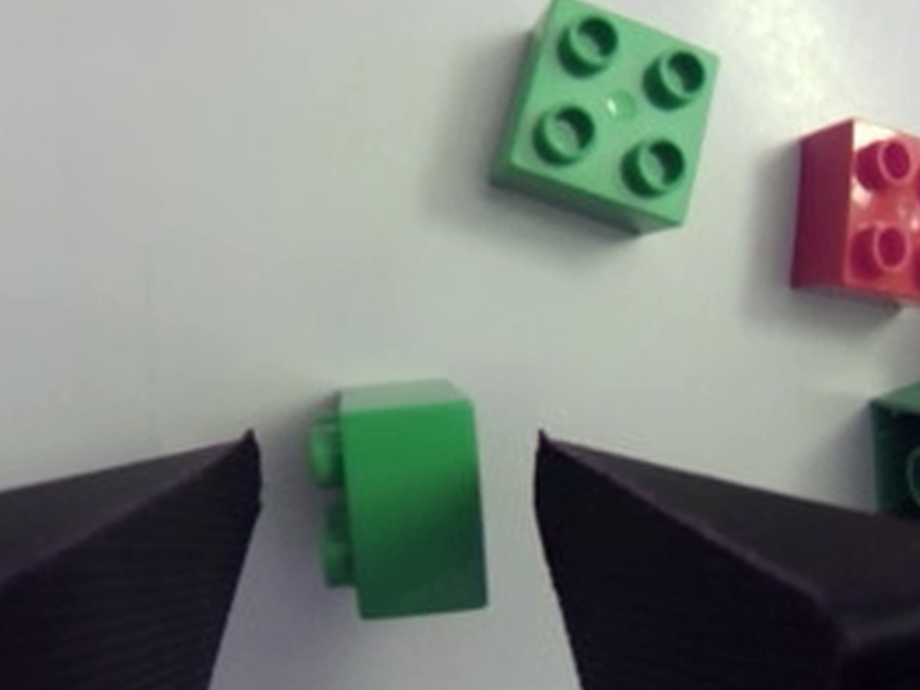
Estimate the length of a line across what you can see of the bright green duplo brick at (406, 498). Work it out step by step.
True size ≈ 2.0 cm
Edge pixels: (335, 506), (478, 492)
Apparent size = √((478 - 335)² + (506 - 492)²) = 144 px
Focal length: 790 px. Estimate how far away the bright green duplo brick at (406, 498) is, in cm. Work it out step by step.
Distance = focal length · true size / apparent size = 790 · 2.0 / 144 = 11.0 cm
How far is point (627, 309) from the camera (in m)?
0.14
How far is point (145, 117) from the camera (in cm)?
14.0
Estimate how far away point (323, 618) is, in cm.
13.6
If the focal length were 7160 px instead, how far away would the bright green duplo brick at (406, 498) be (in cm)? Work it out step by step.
Distance = focal length · true size / apparent size = 7160 · 2.0 / 144 = 99.4 cm
